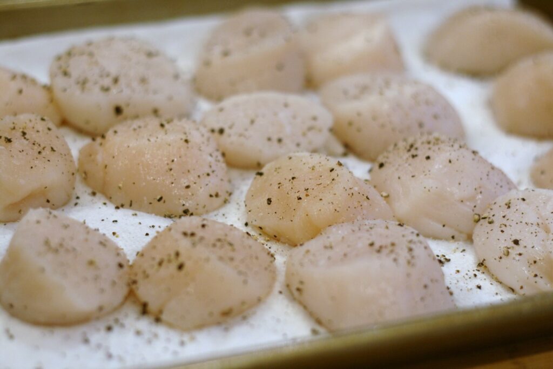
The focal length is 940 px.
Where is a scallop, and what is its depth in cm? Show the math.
Pixel: (367, 275)
Edges: (285, 273), (442, 276)
Size in pixels = sqrt((442 - 285)^2 + (276 - 273)^2) = 157 px
Real size: about 4.1 cm
Depth = focal length * real size / size in pixels = 940 * 4.1 / 157 = 24.5 cm
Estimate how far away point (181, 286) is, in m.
0.244
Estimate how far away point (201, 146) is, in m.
0.291
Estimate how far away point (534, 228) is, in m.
0.269
